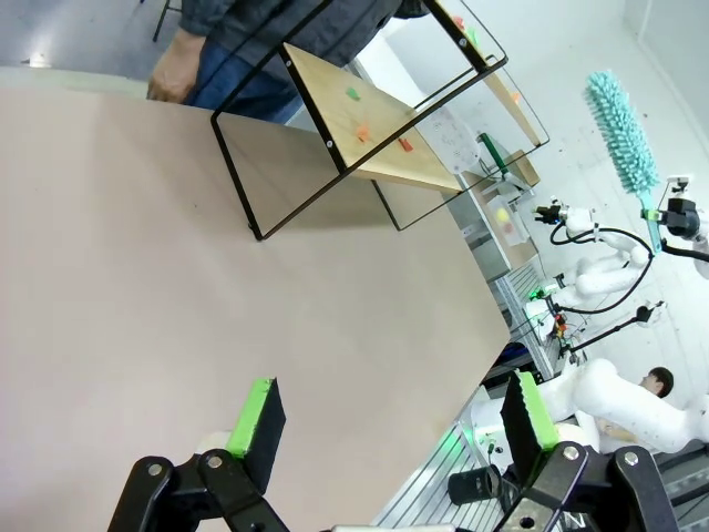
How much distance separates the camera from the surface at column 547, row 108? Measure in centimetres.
Its depth is about 327.4 cm.

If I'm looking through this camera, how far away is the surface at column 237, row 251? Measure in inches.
Maybe 18.4 in.

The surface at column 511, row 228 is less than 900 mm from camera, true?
no

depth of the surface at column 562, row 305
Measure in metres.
2.040 m, roughly.

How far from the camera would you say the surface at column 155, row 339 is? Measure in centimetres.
The depth is 33.7 cm.

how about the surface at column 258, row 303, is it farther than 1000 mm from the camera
no

